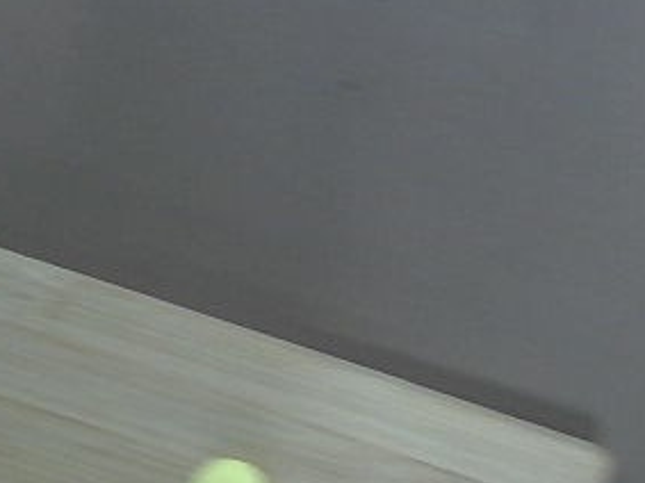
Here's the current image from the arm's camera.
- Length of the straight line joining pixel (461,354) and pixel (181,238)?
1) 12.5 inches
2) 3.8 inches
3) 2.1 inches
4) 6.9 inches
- 2
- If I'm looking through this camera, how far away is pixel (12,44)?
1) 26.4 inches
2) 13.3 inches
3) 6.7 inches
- 2
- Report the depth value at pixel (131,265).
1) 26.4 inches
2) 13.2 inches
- 2
